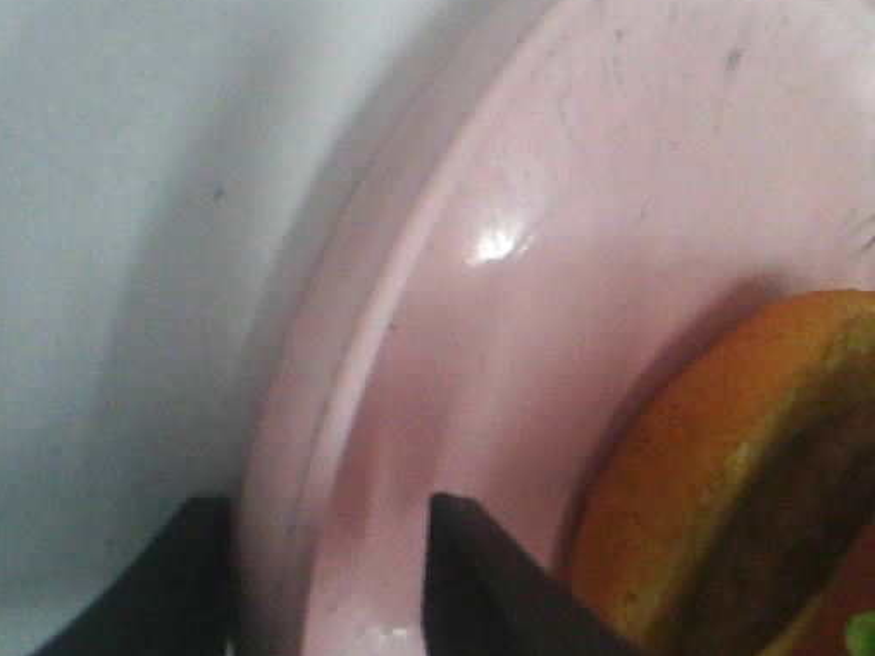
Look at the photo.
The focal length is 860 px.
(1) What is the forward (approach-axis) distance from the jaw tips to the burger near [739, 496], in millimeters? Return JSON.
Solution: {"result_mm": 17}
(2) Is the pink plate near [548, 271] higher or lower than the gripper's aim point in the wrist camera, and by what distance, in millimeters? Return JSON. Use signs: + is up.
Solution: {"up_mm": 34}
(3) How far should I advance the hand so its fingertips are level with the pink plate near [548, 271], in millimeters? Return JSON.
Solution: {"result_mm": 28}
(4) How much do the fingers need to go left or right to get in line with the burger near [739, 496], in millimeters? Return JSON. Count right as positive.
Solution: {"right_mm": 66}
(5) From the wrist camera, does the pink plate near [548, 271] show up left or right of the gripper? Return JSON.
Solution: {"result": "right"}
